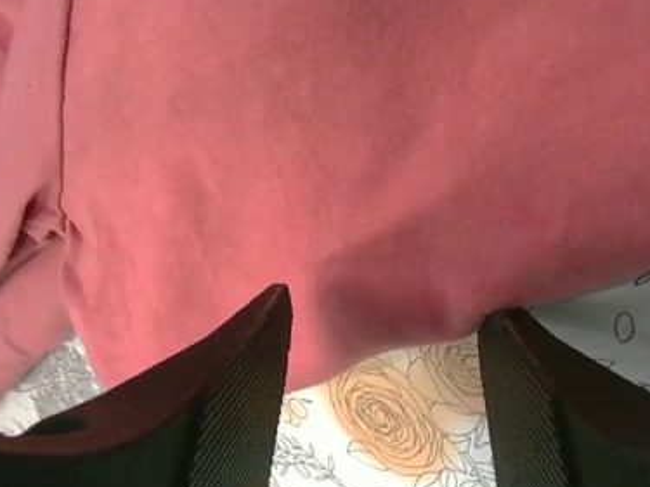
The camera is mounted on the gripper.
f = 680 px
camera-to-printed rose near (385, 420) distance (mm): 197
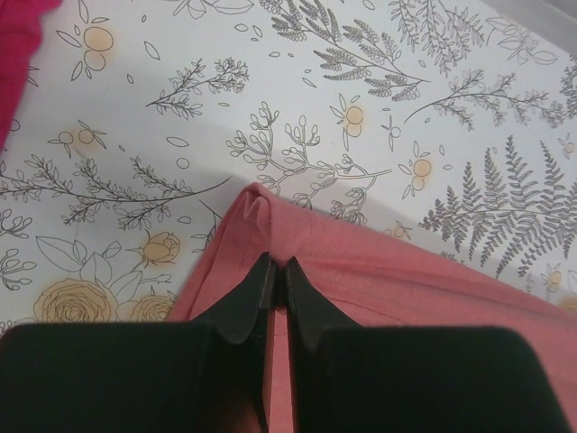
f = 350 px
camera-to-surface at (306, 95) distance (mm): 198
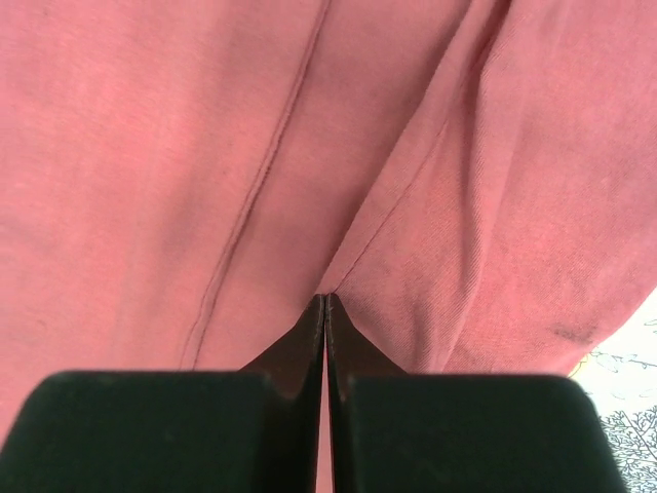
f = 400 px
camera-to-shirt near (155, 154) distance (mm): 153
